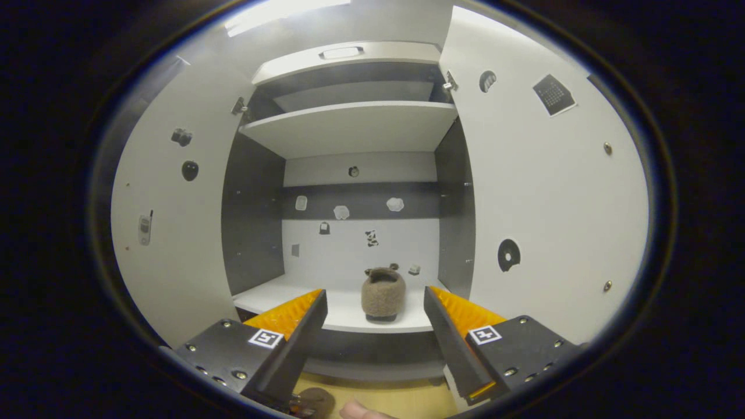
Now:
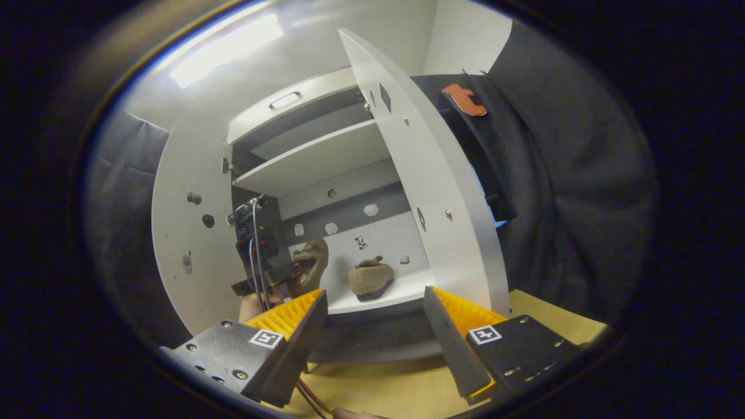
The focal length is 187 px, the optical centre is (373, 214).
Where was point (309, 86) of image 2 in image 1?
[376, 46]
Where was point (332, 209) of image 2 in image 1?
[349, 190]
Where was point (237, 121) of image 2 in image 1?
[274, 62]
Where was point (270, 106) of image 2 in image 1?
[321, 54]
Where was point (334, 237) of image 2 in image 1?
[341, 224]
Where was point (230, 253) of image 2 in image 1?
[209, 217]
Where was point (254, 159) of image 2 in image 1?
[274, 108]
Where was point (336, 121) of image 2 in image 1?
[391, 91]
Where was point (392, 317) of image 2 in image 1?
hidden
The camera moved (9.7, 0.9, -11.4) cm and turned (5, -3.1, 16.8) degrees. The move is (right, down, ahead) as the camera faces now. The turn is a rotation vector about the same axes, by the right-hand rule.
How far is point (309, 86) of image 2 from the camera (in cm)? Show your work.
Match in image 1: (376, 46)
Lens distortion: too large to triangulate
Estimated depth: about 44.6 cm
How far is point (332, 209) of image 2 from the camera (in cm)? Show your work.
Match in image 1: (349, 190)
Lens distortion: small
Without the rotation = (349, 190) rotated by (-5, 3.1, -16.8) degrees = (356, 213)
Disparity in x = 356 - 332 = 24 px
Pixels from centre = 356 - 373 = -17 px
Depth = (focal length * move right - pixels from centre * move ahead) / disparity = (187 * 9.7 - (-17) * (-11.4)) / 24 = (1813.9 - 193.8) / 24 = 1620.1 / 24 = 67.5 cm
